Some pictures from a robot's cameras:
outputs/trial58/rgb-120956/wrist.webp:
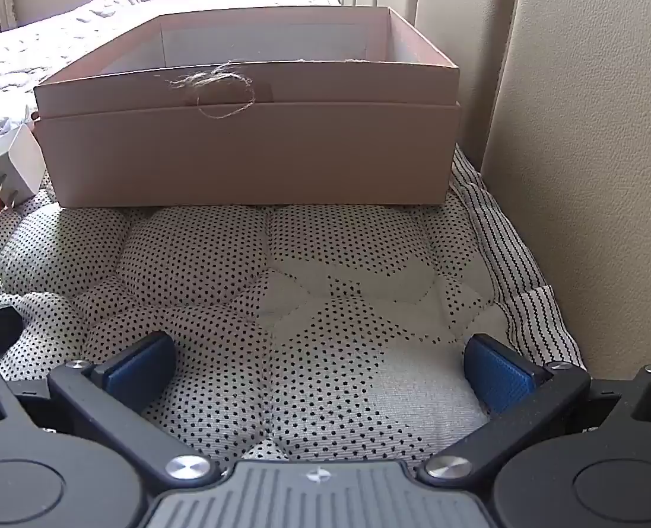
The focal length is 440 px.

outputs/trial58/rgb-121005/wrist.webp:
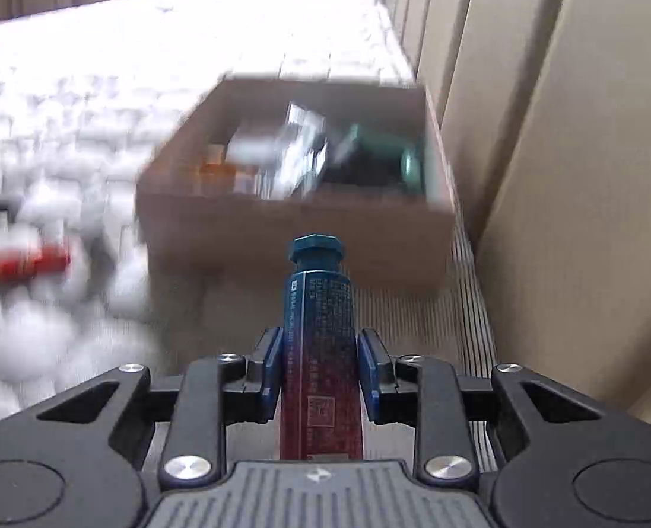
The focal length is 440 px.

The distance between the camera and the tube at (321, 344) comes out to 0.12 metres.
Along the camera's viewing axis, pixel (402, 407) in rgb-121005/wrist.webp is 0.09 metres out.
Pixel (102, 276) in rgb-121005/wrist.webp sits 0.29 metres from the camera.
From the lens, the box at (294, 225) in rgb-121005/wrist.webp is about 0.26 metres away.
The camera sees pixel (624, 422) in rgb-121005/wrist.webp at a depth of 0.06 metres.
